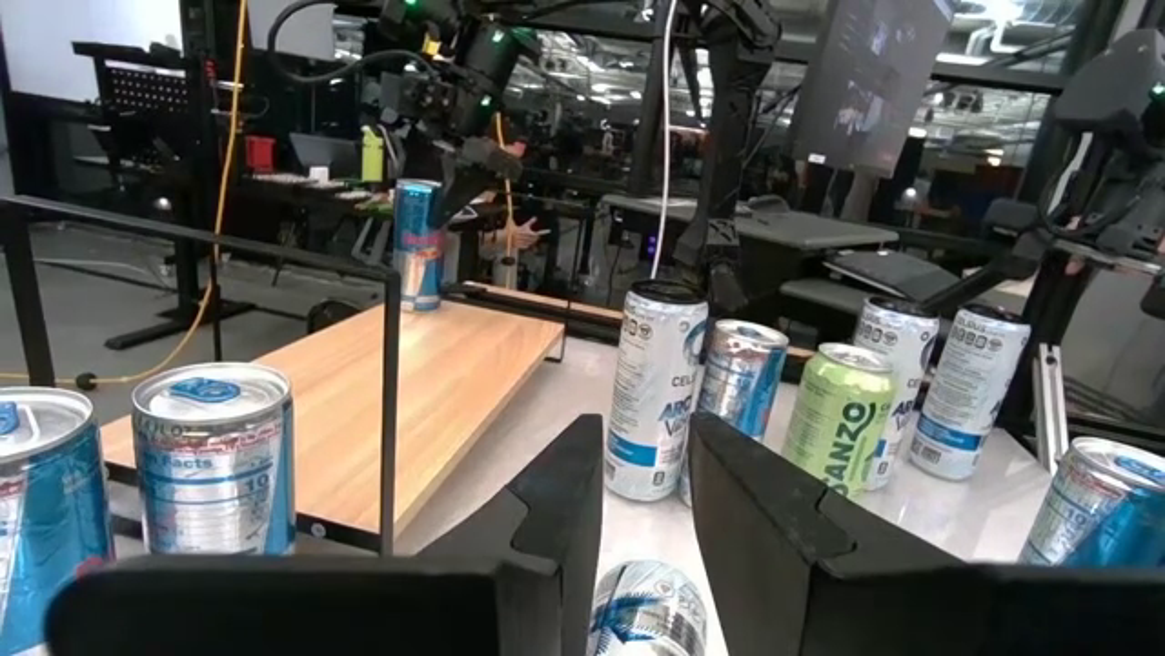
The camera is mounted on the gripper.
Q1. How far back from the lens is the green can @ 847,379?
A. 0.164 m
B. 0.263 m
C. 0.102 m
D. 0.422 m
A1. D. 0.422 m

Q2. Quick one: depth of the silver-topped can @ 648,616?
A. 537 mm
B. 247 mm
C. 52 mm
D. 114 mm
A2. B. 247 mm

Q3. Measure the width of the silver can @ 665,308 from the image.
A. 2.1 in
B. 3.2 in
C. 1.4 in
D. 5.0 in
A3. A. 2.1 in

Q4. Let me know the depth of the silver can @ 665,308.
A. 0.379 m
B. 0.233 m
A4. A. 0.379 m

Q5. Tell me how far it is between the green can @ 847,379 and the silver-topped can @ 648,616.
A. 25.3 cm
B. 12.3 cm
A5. A. 25.3 cm

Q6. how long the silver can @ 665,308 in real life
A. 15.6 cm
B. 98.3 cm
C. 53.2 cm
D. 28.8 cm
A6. A. 15.6 cm

